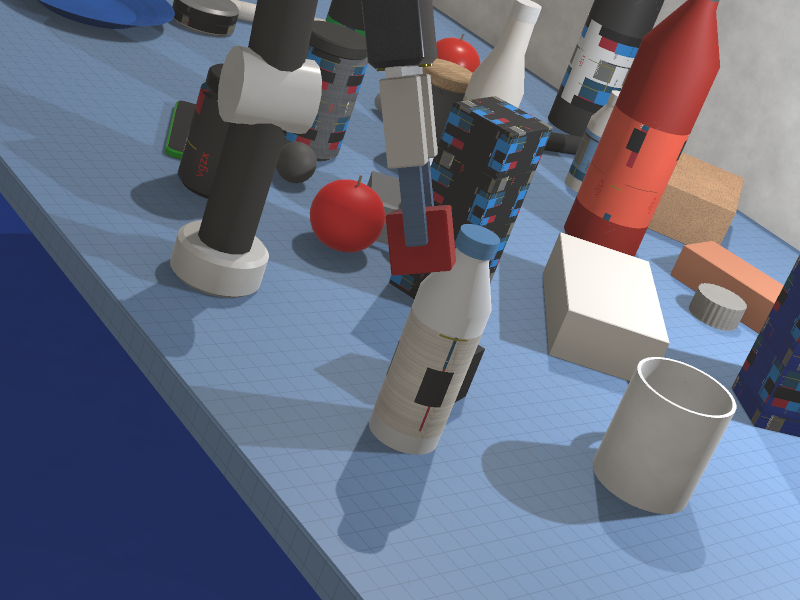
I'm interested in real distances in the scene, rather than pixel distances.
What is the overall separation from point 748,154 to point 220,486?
3.861 ft

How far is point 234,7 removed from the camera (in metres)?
1.74

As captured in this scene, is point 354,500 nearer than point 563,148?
Yes

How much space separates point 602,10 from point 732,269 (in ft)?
1.60

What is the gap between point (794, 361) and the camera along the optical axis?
1.20 meters

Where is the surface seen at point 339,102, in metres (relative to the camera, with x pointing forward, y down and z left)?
(1.422, -0.211, 0.065)

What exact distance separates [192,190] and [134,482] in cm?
122.0

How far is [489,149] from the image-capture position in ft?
3.80

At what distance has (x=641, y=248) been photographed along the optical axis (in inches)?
60.88

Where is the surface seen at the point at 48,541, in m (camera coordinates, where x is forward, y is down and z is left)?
(2.179, 0.395, 0.575)

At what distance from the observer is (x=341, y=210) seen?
1233 mm

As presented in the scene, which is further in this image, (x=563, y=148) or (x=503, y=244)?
(x=563, y=148)

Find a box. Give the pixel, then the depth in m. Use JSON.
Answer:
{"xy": [697, 202], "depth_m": 1.584}

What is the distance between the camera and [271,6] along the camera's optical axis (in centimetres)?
103.8

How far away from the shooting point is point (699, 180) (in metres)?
1.64

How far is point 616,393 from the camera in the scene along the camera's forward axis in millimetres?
1200

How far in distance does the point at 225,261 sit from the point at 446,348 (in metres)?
0.24
